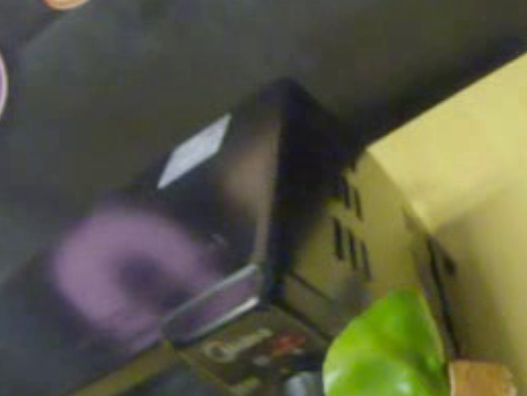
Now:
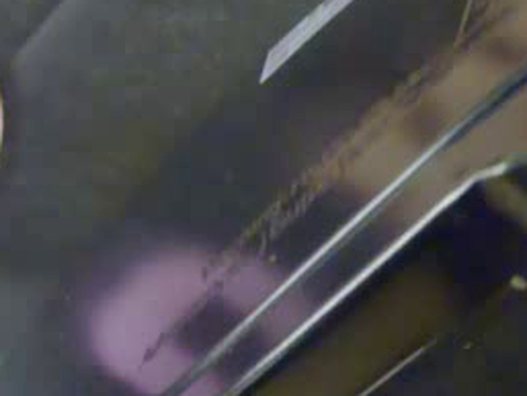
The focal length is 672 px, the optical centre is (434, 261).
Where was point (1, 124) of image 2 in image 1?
[4, 94]
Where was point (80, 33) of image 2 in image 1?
[73, 41]
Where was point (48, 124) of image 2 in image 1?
[40, 100]
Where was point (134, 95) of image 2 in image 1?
[106, 94]
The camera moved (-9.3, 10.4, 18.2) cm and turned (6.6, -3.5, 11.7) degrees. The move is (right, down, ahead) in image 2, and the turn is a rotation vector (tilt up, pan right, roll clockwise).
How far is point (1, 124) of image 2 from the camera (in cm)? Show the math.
In image 1: (4, 94)
Lens distortion: too large to triangulate
Estimated depth ≈ 50.8 cm
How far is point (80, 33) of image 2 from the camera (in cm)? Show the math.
In image 1: (73, 41)
Lens distortion: too large to triangulate
Estimated depth ≈ 48.0 cm
